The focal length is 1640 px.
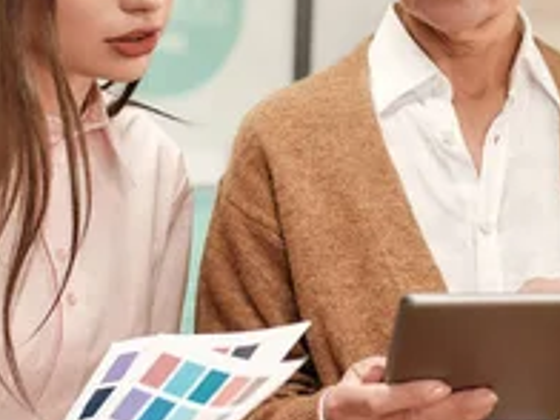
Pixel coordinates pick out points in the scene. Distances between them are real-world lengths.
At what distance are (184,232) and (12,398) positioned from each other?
25 cm

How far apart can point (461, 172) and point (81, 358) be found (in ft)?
1.40

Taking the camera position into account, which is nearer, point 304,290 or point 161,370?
point 161,370

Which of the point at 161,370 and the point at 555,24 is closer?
the point at 161,370

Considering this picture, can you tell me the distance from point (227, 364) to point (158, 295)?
26 cm

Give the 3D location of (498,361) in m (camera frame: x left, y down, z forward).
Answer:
(-0.18, 0.12, 1.32)

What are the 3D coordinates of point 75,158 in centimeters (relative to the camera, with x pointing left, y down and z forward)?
(18, -5, 146)

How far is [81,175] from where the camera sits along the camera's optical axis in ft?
4.86

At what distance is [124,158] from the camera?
153 cm

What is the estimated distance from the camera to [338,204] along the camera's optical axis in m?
1.57

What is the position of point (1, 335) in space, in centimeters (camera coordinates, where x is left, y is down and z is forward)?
(24, 11, 142)

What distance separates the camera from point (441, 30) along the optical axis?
5.29ft

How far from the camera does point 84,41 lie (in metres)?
1.43

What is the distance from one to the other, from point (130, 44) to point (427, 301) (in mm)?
388

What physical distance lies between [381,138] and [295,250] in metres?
0.14

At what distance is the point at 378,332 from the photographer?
156cm

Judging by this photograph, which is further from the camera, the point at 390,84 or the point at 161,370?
the point at 390,84

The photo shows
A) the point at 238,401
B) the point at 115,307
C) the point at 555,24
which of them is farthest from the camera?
the point at 555,24

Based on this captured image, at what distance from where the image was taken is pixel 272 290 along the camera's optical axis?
157 cm

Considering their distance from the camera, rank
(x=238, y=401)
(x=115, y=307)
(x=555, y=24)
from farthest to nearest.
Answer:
(x=555, y=24), (x=115, y=307), (x=238, y=401)

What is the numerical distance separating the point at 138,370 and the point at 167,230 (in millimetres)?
276

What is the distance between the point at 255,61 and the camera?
616 cm

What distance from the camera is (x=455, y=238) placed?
1.61m
